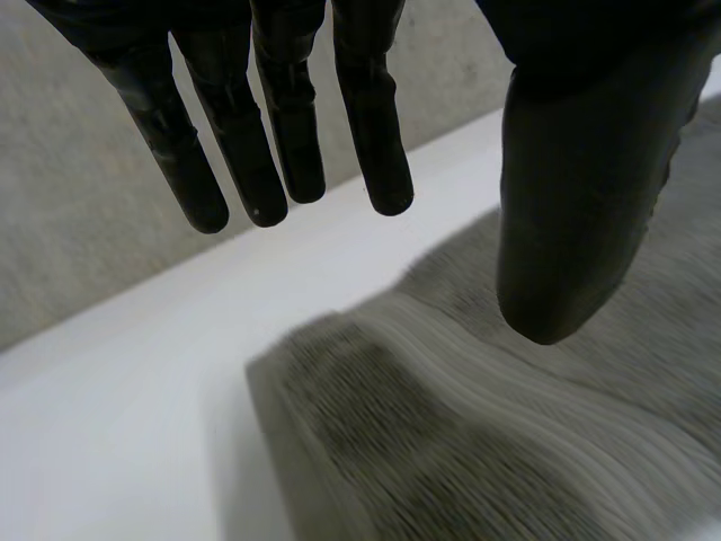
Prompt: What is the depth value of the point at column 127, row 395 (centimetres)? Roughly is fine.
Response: 35 cm

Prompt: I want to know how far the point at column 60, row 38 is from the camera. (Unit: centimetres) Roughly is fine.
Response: 48 cm

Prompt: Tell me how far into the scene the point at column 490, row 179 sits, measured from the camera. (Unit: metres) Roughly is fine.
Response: 0.51 m

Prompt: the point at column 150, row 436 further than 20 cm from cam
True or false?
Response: true

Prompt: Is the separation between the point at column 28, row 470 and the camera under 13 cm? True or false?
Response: false

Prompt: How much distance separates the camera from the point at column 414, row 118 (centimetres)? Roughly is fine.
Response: 67 cm

